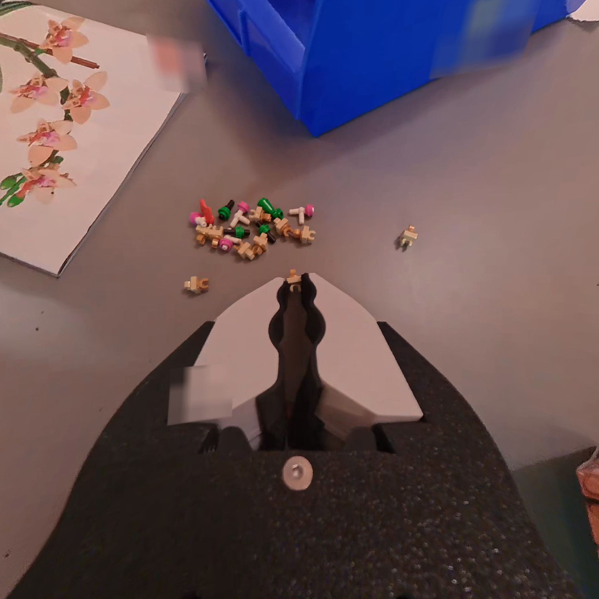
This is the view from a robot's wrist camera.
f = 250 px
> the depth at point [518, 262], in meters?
0.155 m
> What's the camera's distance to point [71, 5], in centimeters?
21.6 cm
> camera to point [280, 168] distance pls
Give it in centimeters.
17.3 cm
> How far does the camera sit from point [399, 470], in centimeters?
5.0 cm
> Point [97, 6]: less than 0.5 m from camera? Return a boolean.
True
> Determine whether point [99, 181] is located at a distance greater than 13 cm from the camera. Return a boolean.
True
